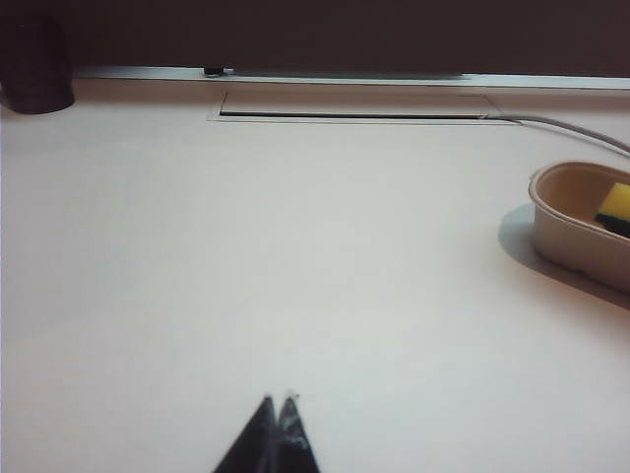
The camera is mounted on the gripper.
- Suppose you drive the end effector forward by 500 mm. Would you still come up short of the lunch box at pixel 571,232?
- No
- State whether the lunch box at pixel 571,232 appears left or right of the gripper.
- Right
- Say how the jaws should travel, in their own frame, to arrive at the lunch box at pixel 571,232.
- Right: 177 mm / down: 67 mm / forward: 209 mm
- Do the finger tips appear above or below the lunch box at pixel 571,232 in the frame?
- Below
